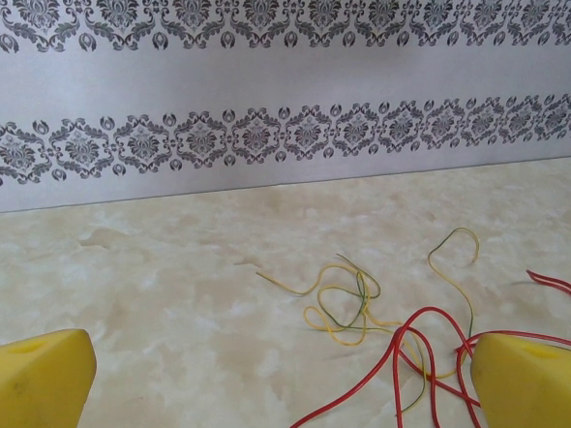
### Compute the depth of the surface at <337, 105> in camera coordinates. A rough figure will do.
From where the picture was taken, the surface at <337, 105> is about 0.42 m away.

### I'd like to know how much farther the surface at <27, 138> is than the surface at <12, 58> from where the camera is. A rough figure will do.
Measured from the camera, the surface at <27, 138> sits behind the surface at <12, 58> by 0.05 m.

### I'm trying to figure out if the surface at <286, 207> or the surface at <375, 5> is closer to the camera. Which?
Between the surface at <286, 207> and the surface at <375, 5>, the one more in the foreground is the surface at <375, 5>.

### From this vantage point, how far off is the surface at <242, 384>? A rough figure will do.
The surface at <242, 384> lies at roughly 0.30 m from the camera.

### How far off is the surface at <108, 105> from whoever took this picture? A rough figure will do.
The distance from the camera to the surface at <108, 105> is 0.36 m.

